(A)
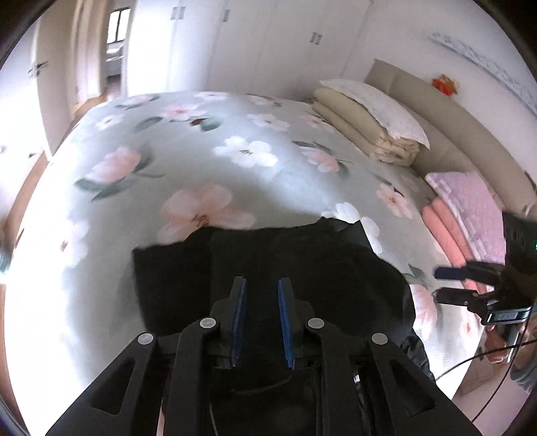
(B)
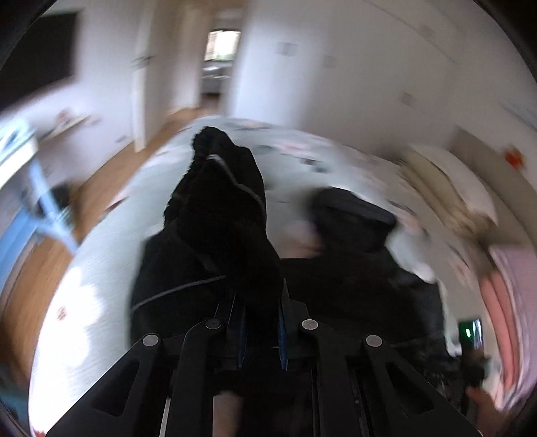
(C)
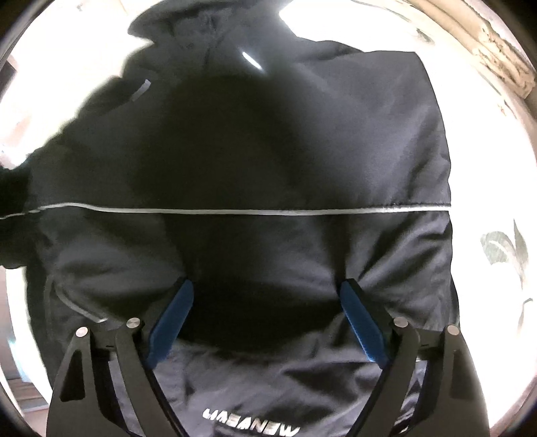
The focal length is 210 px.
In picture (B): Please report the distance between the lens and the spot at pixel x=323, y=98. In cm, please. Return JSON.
{"estimate_cm": 161.2}

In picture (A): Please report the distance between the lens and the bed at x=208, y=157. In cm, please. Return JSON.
{"estimate_cm": 56.8}

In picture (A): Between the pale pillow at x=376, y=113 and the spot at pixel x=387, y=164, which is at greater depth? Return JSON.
{"estimate": "spot at pixel x=387, y=164"}

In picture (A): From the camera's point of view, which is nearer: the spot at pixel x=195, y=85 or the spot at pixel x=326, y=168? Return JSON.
{"estimate": "spot at pixel x=326, y=168"}

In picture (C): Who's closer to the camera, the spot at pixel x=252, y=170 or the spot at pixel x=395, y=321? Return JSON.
{"estimate": "spot at pixel x=395, y=321"}

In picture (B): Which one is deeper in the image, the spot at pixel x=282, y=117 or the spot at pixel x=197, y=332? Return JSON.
{"estimate": "spot at pixel x=282, y=117"}

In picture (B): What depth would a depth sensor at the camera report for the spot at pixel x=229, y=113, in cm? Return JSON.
{"estimate_cm": 178.1}

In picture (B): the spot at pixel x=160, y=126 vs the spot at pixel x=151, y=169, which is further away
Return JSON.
{"estimate": "spot at pixel x=160, y=126"}

